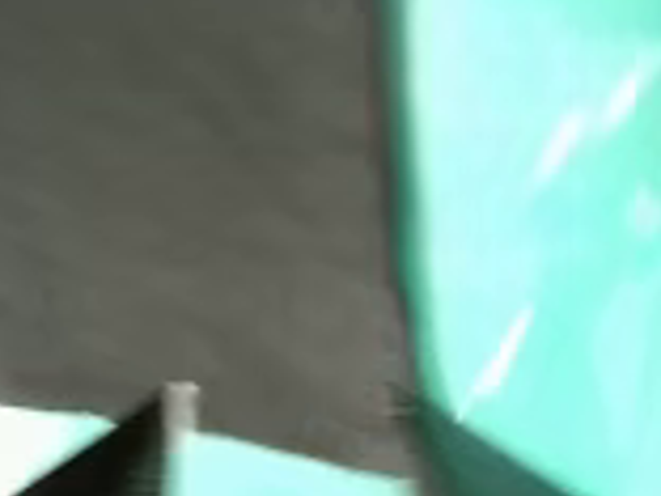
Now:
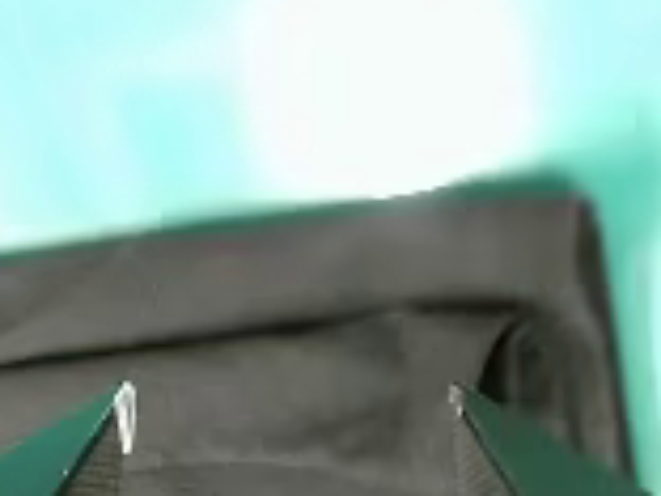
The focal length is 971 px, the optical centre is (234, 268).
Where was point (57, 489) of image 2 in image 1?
on the gripper
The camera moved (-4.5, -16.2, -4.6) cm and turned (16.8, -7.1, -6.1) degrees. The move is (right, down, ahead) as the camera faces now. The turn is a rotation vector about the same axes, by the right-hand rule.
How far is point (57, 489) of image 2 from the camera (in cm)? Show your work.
In image 1: it moves with the camera, so can't triangulate
Depth ≈ 12.7 cm
